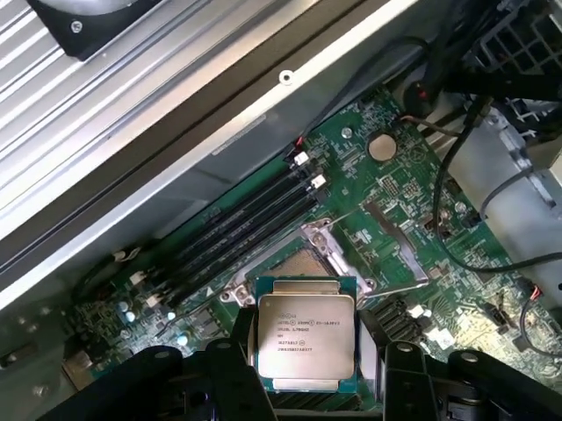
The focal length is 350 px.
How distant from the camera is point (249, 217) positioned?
10.19 inches

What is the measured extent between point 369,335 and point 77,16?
1.092ft

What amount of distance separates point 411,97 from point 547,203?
0.14 metres

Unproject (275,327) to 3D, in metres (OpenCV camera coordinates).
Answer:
(-0.002, 0.045, 0.137)

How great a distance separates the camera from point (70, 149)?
0.949ft

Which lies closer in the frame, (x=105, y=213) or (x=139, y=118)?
(x=105, y=213)

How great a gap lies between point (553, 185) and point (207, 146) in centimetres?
17.9

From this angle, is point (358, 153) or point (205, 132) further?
point (358, 153)

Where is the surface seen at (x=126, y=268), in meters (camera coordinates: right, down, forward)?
(-0.118, 0.042, 0.265)

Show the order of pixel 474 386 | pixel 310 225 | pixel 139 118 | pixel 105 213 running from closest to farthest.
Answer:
1. pixel 474 386
2. pixel 105 213
3. pixel 310 225
4. pixel 139 118

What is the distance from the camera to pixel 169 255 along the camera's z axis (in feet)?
0.87

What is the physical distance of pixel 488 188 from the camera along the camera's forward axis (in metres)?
0.27

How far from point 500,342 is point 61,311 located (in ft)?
1.04

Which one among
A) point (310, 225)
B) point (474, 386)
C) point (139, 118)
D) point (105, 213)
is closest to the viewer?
point (474, 386)

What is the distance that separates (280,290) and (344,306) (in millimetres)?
27

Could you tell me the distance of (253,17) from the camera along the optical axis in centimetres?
28.1

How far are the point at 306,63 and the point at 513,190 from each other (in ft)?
0.78

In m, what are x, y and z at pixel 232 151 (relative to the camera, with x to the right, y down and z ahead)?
(-0.024, -0.032, 0.173)

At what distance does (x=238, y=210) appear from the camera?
260 mm

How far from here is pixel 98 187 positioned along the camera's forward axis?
11.1 cm

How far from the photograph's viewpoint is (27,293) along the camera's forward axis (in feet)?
0.40

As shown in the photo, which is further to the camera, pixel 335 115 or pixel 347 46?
pixel 335 115

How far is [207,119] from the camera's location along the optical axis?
109 mm
